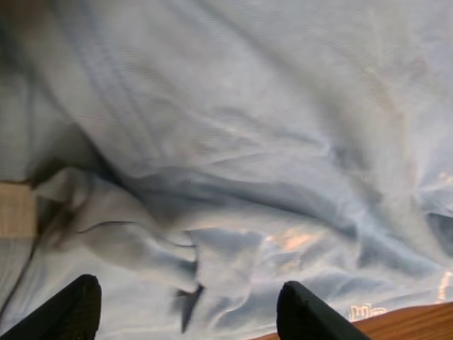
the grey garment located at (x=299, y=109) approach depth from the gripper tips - 89 mm.
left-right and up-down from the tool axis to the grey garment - Right 51 mm, then up 26 mm.
